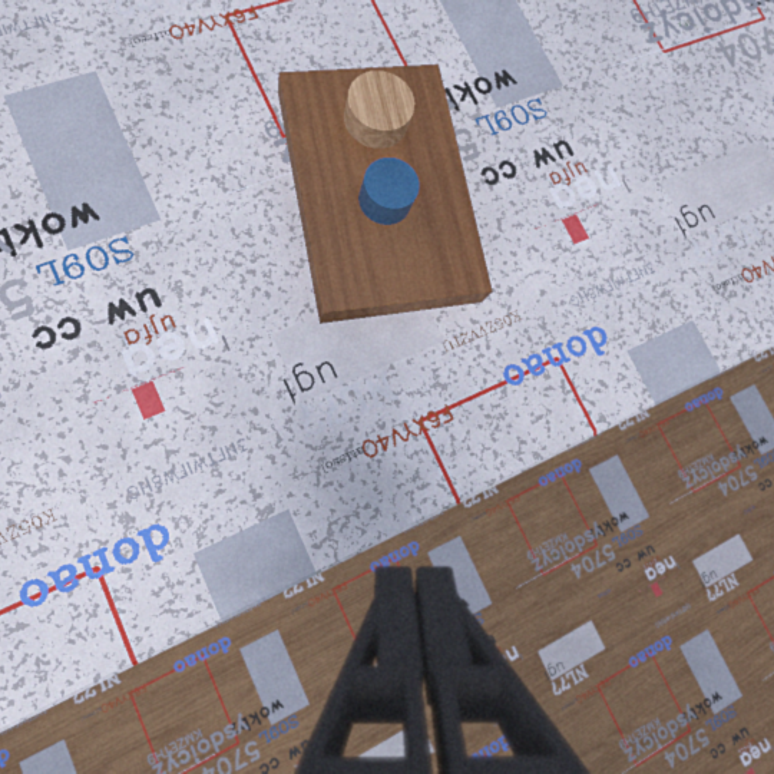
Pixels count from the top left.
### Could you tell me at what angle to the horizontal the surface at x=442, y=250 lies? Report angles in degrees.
0

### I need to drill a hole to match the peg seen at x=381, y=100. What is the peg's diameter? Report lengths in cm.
4

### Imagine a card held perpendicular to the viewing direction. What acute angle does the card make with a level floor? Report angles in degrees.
17

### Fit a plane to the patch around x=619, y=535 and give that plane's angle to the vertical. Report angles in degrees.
90

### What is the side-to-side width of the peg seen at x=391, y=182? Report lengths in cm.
3

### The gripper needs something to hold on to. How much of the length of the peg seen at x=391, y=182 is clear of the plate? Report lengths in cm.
2

